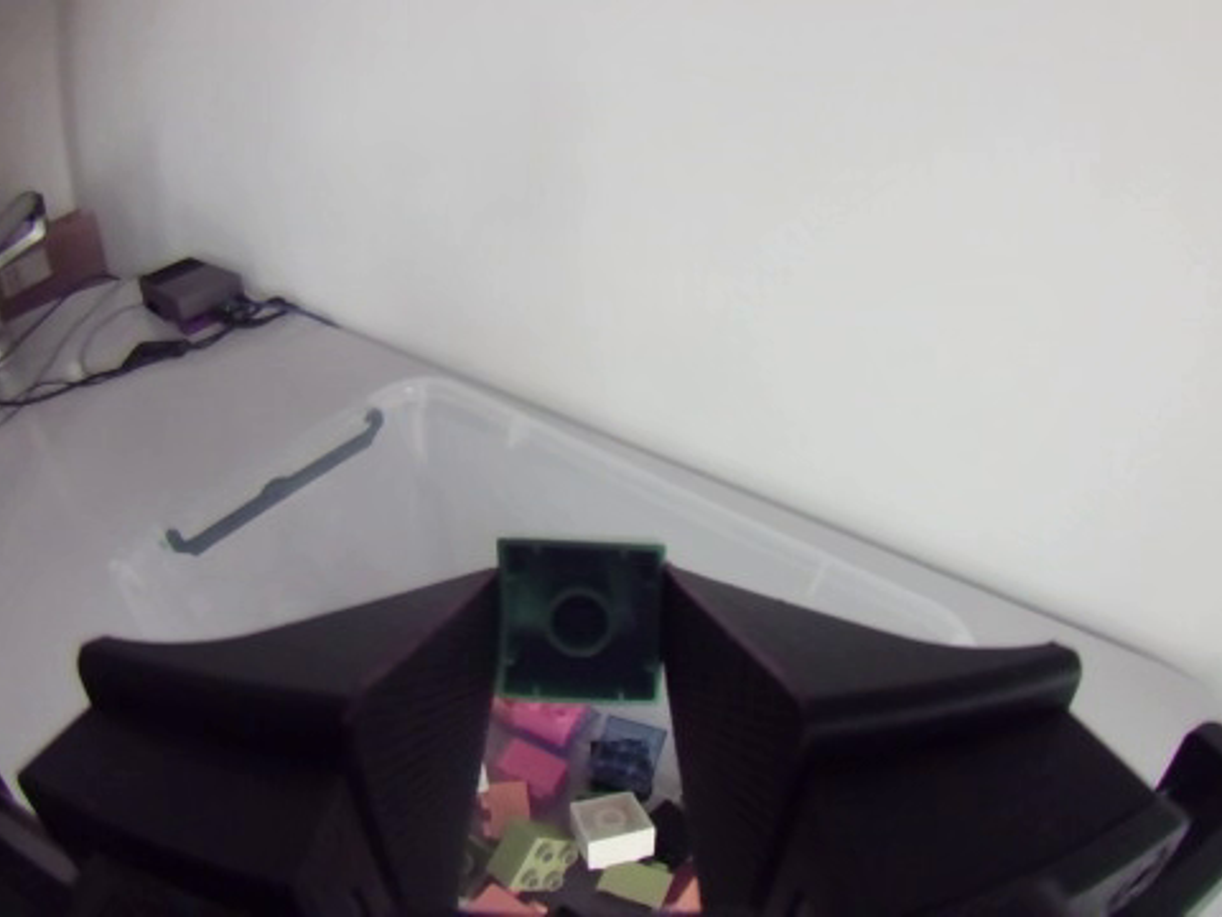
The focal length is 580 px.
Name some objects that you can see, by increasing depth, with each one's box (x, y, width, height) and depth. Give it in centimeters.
pink plastic block: [662, 869, 41, 45], 20.0 cm
white plastic block: [570, 792, 87, 79], 21.5 cm
pink plastic block: [481, 782, 51, 56], 24.1 cm
pink plastic block: [496, 739, 72, 66], 25.5 cm
clear plastic bin: [115, 377, 858, 267], 27.0 cm
pink plastic block: [491, 698, 97, 51], 27.1 cm
black box: [140, 257, 104, 69], 71.2 cm

